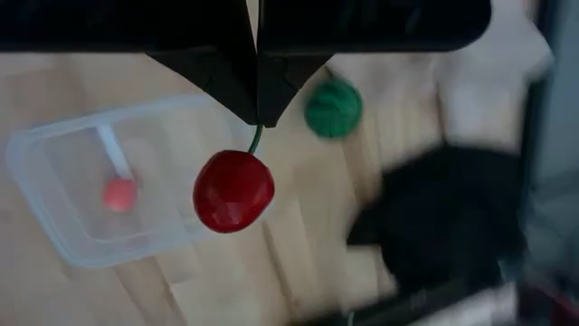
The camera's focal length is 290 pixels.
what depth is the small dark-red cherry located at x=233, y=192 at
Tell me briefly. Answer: I'd estimate 101 mm.
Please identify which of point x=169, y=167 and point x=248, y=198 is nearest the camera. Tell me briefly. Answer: Closer: point x=248, y=198
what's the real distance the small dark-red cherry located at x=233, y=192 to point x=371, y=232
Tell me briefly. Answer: Estimated: 348 mm.
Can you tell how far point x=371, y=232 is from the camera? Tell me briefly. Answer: The depth is 408 mm.
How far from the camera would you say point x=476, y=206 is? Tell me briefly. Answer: Point x=476, y=206 sits about 425 mm away.
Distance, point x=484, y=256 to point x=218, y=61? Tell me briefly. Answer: Looks like 541 mm.
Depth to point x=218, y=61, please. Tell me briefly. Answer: Approximately 62 mm.
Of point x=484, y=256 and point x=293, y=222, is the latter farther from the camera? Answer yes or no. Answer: No.
